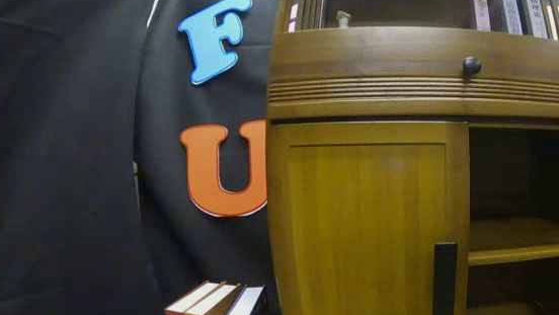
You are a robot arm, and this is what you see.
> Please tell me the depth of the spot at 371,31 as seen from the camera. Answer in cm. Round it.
40 cm
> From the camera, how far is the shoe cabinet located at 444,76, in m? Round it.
0.37 m
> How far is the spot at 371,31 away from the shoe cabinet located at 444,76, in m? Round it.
0.12 m
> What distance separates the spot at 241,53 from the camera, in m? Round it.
0.93 m
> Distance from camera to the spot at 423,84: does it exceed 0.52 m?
no
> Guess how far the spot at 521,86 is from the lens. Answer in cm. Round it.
33 cm
